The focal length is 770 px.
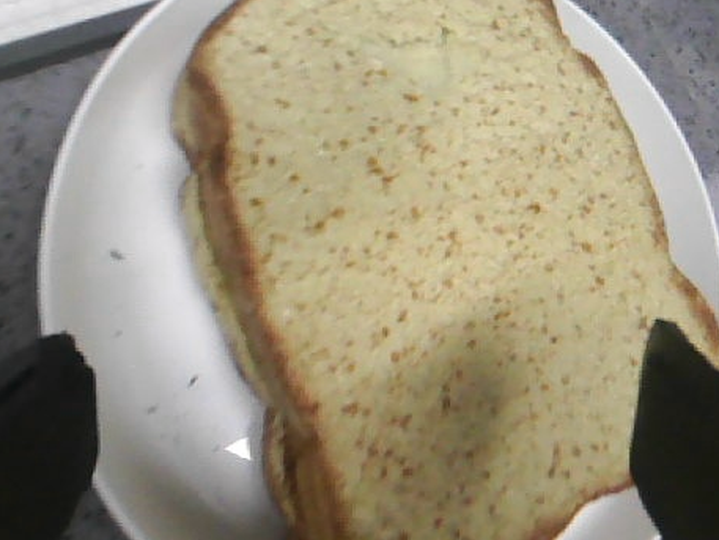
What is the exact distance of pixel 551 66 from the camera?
0.190 m

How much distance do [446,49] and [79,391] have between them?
119 mm

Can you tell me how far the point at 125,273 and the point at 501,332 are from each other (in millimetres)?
86

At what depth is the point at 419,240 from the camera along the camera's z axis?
6.32 inches

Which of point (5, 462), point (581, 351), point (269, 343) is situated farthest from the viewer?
point (581, 351)

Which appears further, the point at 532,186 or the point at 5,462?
the point at 532,186

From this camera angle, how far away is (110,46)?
196 mm

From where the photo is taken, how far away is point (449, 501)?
0.153m

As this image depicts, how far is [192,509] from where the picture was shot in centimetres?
17.2

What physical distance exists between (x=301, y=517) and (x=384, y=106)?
3.43 inches

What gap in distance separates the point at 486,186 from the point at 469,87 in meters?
0.025

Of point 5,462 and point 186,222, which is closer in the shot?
point 5,462

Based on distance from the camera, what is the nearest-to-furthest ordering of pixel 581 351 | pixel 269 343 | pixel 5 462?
pixel 5 462
pixel 269 343
pixel 581 351

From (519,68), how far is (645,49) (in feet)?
0.311

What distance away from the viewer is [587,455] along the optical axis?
165 mm

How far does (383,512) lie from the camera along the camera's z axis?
149mm

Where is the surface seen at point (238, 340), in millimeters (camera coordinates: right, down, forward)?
(-26, 15, 165)

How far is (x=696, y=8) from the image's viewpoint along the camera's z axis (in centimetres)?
26.8

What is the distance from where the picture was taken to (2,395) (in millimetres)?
81

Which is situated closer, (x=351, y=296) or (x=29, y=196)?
(x=351, y=296)

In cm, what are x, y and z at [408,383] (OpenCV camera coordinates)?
(1.0, 2.2, 15.4)

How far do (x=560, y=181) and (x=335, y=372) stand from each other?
0.239ft

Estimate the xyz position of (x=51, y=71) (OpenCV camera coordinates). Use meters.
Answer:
(-0.075, -0.049, 0.190)
